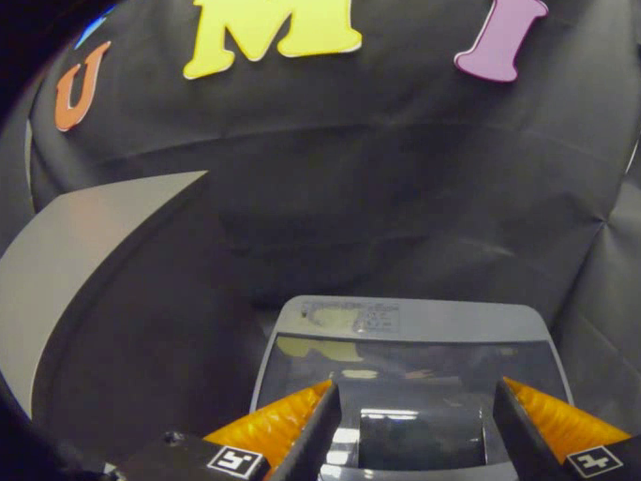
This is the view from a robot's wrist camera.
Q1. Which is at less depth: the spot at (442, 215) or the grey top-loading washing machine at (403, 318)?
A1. grey top-loading washing machine at (403, 318)

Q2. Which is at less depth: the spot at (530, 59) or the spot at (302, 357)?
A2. spot at (302, 357)

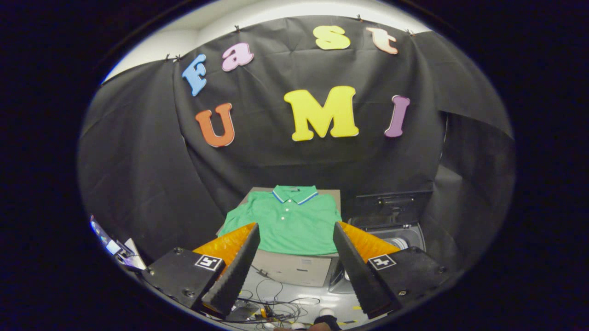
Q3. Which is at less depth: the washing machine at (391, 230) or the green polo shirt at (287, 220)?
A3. green polo shirt

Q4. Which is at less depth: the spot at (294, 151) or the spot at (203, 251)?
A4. spot at (203, 251)

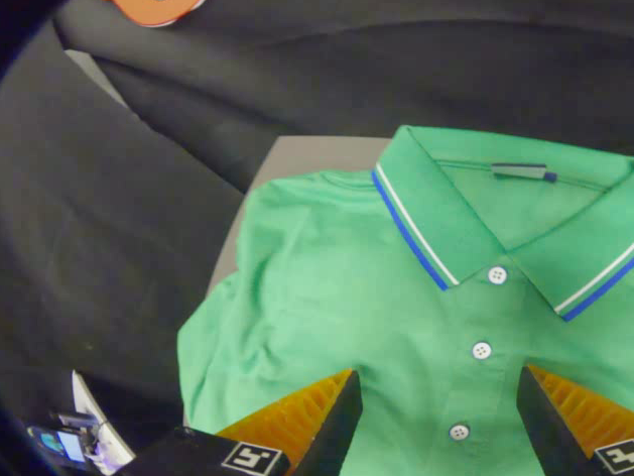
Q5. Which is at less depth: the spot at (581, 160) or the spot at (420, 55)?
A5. spot at (581, 160)

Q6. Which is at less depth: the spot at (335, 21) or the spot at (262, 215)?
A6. spot at (262, 215)

